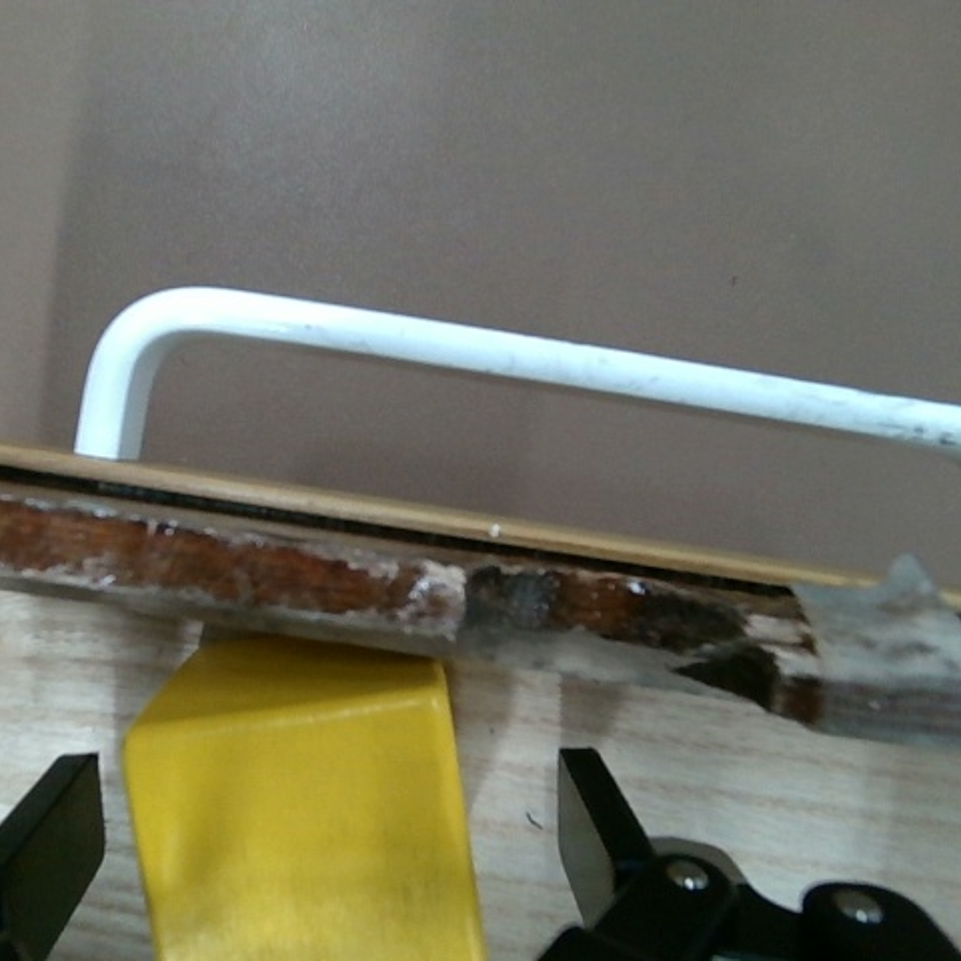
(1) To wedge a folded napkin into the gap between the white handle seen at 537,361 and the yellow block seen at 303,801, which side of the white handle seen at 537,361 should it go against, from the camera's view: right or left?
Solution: left
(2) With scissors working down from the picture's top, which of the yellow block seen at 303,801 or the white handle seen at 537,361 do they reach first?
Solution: the white handle
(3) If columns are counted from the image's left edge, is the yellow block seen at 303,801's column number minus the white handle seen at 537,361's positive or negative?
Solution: negative
